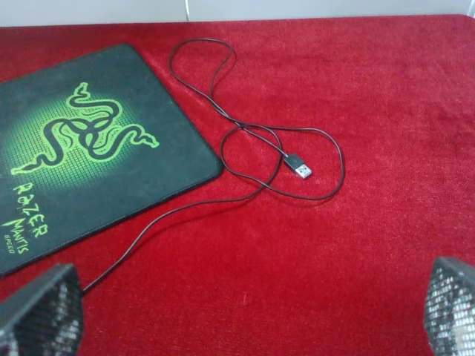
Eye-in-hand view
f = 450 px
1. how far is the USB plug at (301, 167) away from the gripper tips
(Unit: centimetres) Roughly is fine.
About 35 cm straight-line.
